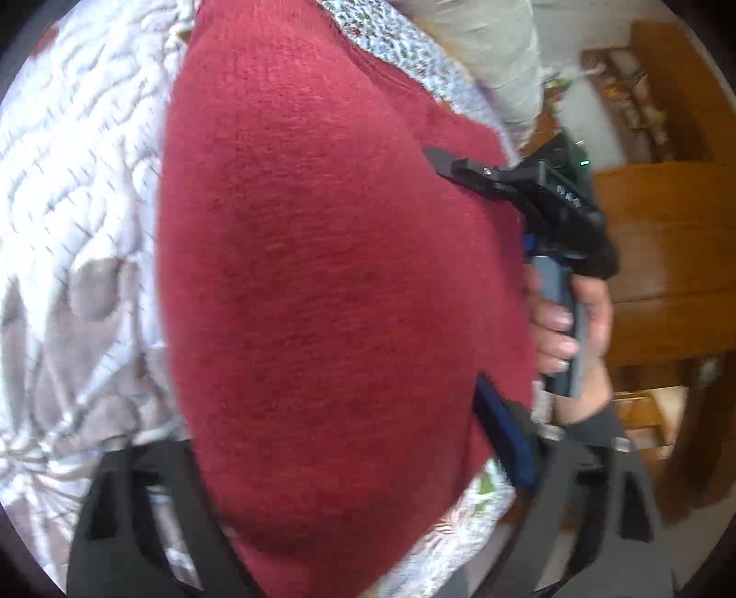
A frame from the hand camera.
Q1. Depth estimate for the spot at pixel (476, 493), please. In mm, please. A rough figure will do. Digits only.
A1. 225

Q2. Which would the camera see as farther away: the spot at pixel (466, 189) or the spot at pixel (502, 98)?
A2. spot at pixel (502, 98)

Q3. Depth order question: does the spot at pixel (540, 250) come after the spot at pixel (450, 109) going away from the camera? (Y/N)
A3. N

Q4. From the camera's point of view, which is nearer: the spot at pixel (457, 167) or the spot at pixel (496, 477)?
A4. spot at pixel (457, 167)

